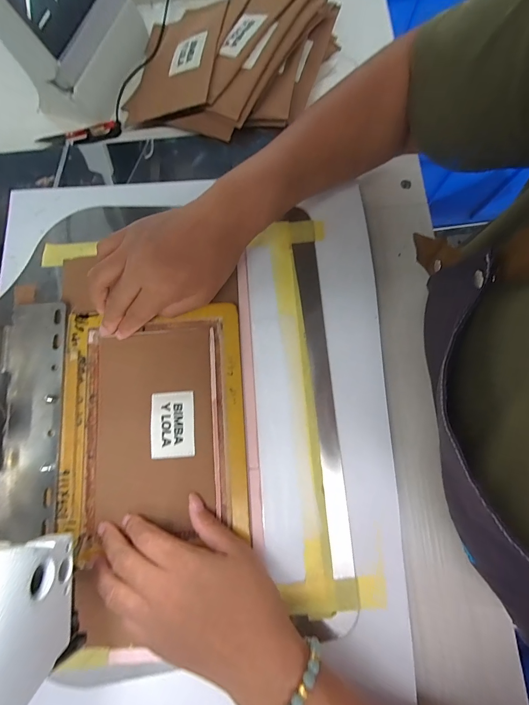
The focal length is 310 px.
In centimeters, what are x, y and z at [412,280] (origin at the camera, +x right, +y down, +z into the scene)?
(15.0, -7.3, 31.0)

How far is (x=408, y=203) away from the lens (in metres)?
0.35

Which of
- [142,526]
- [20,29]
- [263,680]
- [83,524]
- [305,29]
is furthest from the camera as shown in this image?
[305,29]

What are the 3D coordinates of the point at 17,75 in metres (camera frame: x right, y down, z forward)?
(-0.297, -0.334, 0.371)

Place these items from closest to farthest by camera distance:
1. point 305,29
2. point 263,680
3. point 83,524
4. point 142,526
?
1. point 263,680
2. point 142,526
3. point 83,524
4. point 305,29

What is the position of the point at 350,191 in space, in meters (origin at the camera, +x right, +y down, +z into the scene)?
(0.093, -0.175, 0.335)

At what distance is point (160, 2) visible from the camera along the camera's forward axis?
1.398 ft

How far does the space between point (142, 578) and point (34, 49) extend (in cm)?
50.8

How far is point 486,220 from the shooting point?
59.5cm

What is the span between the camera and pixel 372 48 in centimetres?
51.9

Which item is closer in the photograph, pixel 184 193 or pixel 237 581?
pixel 237 581

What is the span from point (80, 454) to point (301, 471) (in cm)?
20.5

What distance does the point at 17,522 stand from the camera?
0.858ft

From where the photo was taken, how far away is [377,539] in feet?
0.90

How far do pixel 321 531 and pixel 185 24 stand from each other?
0.61 meters

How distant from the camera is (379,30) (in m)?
0.49

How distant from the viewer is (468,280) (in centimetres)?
21.4

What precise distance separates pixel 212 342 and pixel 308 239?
0.15m

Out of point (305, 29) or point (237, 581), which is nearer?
point (237, 581)

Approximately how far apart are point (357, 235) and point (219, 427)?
24.4 centimetres

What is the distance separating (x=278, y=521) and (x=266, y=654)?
8.5cm

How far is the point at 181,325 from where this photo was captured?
0.31 m

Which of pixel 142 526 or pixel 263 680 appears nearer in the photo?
pixel 263 680
